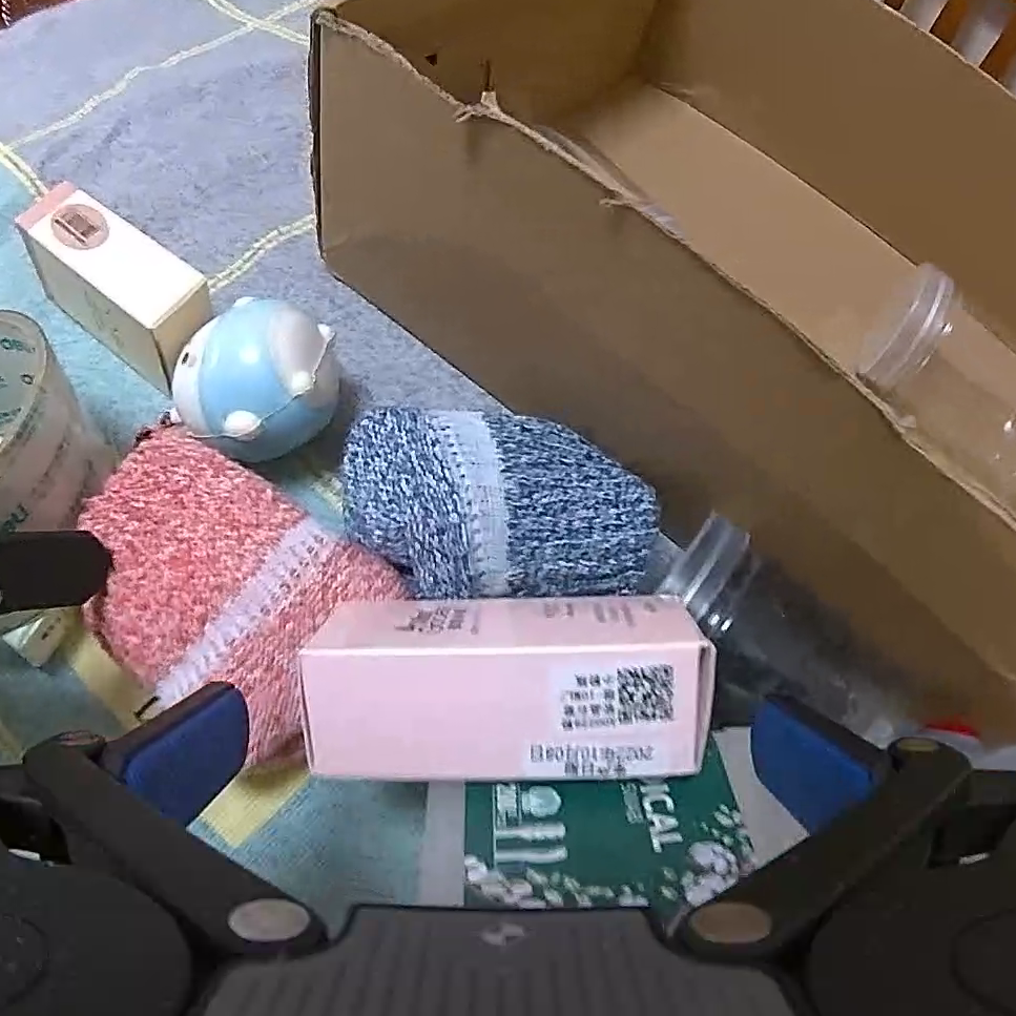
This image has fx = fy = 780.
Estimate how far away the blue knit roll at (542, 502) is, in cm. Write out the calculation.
Physical span: about 8.6 cm
Endpoints: (341, 502), (658, 502)
Apparent span = 658 - 341 = 317 px
Depth = focal length * physical span / apparent span = 780 * 8.6 / 317 = 21.2 cm
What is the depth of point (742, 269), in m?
0.307
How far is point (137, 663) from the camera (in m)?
0.180
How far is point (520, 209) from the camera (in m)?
0.177
